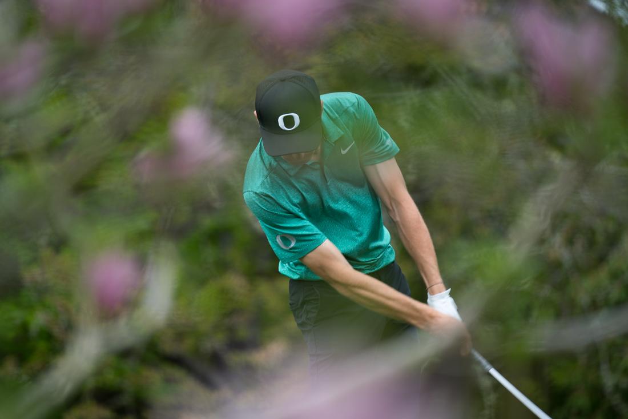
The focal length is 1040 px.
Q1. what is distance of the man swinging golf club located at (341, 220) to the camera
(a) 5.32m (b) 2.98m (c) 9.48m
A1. (b) 2.98m

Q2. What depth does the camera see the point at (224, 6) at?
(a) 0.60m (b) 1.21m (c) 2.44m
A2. (c) 2.44m

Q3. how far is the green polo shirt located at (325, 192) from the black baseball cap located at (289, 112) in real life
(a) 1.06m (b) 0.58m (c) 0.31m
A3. (c) 0.31m

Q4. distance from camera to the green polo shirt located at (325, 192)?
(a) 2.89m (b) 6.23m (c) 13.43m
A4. (a) 2.89m

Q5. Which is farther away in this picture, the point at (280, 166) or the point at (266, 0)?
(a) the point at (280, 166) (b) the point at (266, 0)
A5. (a) the point at (280, 166)

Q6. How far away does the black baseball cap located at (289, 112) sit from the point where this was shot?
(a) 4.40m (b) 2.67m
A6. (b) 2.67m

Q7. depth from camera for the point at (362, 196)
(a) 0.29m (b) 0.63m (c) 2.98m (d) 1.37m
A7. (c) 2.98m

